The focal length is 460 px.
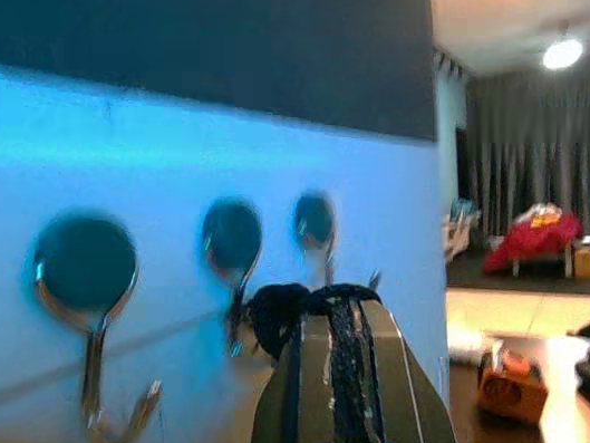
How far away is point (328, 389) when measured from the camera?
73mm

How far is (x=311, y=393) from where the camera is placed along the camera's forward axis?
0.073 m

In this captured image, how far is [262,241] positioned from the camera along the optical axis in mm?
136

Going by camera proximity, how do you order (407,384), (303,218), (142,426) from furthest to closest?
(303,218) → (142,426) → (407,384)

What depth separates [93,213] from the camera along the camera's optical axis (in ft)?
0.308

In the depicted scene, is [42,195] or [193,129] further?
[193,129]

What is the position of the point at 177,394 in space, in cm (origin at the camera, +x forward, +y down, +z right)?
(10.9, 4.2, -2.9)

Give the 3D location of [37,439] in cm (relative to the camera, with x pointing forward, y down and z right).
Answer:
(8.4, 4.2, -4.9)

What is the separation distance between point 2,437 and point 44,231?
3.8 centimetres

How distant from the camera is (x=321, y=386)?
74 millimetres

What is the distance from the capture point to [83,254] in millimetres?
91

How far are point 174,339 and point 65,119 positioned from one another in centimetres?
5.6

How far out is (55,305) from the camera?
86 mm

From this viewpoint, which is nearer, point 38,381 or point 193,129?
point 38,381

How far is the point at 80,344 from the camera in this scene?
0.090 m

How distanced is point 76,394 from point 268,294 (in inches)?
1.88

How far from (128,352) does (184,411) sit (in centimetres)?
2.4

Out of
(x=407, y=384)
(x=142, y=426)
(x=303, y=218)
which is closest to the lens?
(x=407, y=384)

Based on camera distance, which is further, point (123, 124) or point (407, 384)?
point (123, 124)

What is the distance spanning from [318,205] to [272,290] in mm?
59

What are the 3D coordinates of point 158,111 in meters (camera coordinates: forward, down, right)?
(0.114, -0.028, -0.034)

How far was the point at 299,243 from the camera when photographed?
0.151 meters

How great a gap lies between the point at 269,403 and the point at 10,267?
0.053 metres
